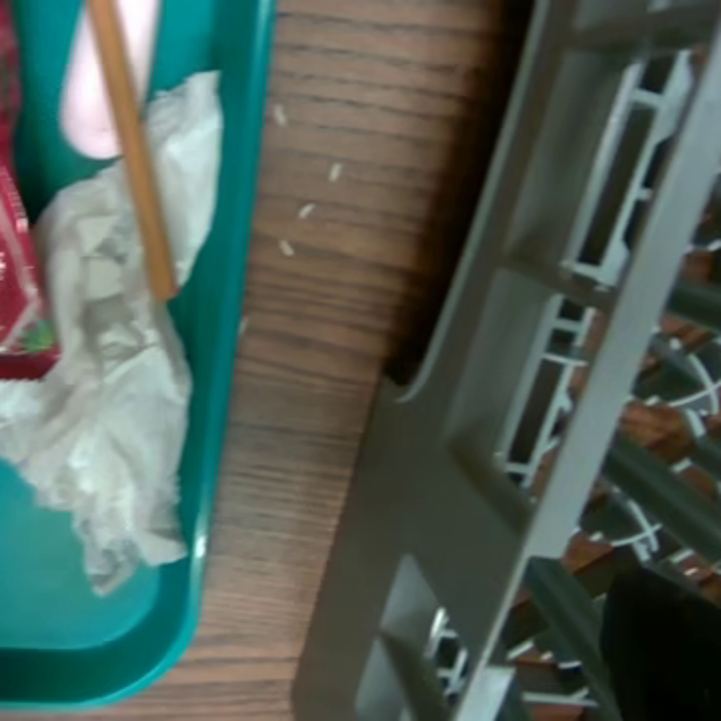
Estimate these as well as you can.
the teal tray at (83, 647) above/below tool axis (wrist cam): down 13.5 centimetres
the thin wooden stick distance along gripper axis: 11.8 centimetres
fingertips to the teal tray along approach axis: 10.3 centimetres
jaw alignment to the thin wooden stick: left 4.9 centimetres / up 7.4 centimetres
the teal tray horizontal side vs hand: left
